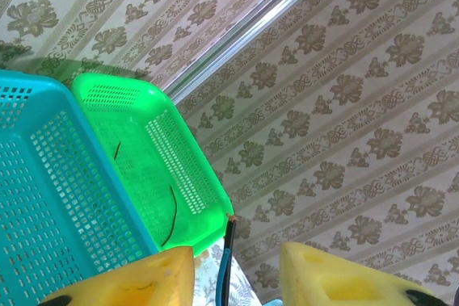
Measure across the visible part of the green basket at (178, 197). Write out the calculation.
Real size ~ 36.9 cm
Edge pixels: (111, 76), (206, 247)
Size in the image = sqrt((206 - 111)**2 + (247 - 76)**2) = 196 px
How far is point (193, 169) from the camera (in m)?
0.714
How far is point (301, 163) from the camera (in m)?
0.738
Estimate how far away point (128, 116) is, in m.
0.722
